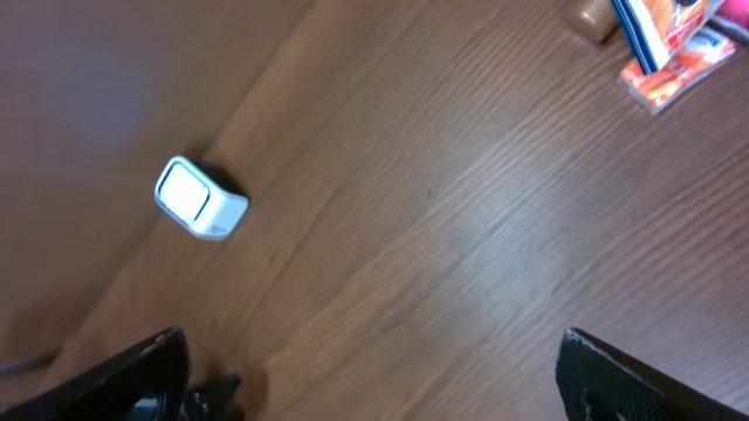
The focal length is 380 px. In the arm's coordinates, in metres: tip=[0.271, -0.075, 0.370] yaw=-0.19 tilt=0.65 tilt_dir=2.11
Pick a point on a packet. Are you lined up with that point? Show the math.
Packet: pixel (706, 52)
Going straight down, the gripper lands at: (522, 250)
Offset right in the image ≈ 0.160 m
Offset up in the image ≈ 0.188 m
Image right, in the arm's axes = (cos(yaw), sin(yaw)) = (cos(-0.19), sin(-0.19)) = (0.982, -0.189)
Image up, in the arm's axes = (-sin(yaw), cos(yaw)) = (0.189, 0.982)
Move = offset right × image right + offset up × image up = 0.160 × (0.982, -0.189) + 0.188 × (0.189, 0.982) = (0.193, 0.154) m
New position = tip + move = (0.271, -0.075) + (0.193, 0.154) = (0.464, 0.079) m
Distance to move = √(0.193² + 0.154²) = 0.247 m
Lined up (within 0.02 m)? 0.247 ≥ 0.02, so no
